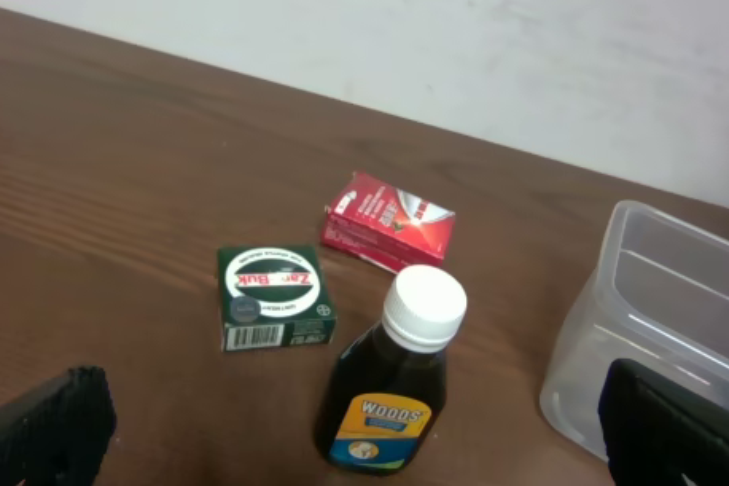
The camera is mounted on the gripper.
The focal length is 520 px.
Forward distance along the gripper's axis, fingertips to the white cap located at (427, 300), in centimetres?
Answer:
8.9 cm
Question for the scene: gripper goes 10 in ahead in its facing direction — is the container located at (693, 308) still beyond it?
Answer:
no
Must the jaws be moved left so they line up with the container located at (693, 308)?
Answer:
no
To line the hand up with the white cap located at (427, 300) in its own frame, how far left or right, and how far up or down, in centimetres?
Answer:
right 3.2 cm; down 4.5 cm
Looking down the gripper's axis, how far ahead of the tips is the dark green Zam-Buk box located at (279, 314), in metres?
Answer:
0.160 m
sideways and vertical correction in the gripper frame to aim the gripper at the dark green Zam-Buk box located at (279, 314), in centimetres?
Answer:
left 3.6 cm; down 10.7 cm
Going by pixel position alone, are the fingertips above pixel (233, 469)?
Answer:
yes
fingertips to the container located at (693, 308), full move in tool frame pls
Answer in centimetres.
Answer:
right 21.2 cm; down 12.0 cm; forward 18.2 cm
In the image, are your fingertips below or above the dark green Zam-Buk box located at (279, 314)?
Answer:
below
